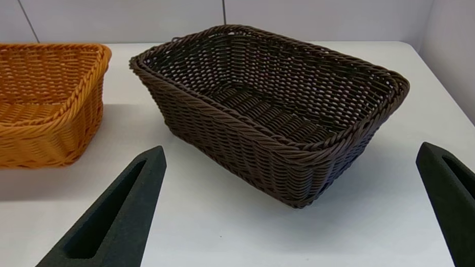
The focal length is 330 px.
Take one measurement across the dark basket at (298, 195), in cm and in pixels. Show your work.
Physical size: about 21.3 cm
Opposite edges: (215, 161), (293, 38)
Size in pixels = sqrt((293 - 215)^2 + (161 - 38)^2) = 146 px
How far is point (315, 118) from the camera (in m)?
0.507
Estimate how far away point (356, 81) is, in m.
0.438
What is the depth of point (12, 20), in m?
0.727
